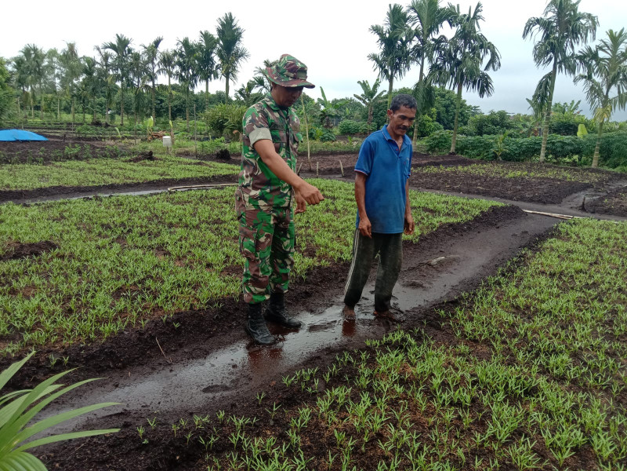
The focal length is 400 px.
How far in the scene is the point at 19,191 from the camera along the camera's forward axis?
9.06 metres

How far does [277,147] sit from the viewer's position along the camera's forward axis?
304 centimetres

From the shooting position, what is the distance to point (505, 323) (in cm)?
384

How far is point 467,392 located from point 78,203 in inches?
309

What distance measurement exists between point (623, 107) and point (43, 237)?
78.0 feet

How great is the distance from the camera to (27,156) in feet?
48.9

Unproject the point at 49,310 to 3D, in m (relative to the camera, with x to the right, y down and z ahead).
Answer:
(-2.38, 0.68, 3.58)

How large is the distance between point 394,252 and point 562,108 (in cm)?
3884

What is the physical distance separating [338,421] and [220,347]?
133cm

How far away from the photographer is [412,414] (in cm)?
254

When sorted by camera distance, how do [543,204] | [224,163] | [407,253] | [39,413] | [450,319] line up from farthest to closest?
1. [224,163]
2. [543,204]
3. [407,253]
4. [450,319]
5. [39,413]

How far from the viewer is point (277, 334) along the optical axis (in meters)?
3.57

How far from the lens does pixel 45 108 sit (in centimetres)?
4844

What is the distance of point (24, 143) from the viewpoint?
20.6 meters

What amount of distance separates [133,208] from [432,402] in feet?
22.3

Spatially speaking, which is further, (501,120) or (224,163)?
(501,120)

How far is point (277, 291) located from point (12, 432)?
95.1 inches

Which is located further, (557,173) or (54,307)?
(557,173)

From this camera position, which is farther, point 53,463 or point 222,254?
point 222,254

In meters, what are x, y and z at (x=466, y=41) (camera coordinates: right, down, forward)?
(9.13, -11.51, 23.64)

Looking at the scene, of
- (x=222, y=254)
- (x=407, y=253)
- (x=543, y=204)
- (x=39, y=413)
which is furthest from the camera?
(x=543, y=204)

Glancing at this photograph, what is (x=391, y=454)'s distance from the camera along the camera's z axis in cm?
221

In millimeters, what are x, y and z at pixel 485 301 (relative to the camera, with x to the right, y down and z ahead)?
(1874, 713, 4320)
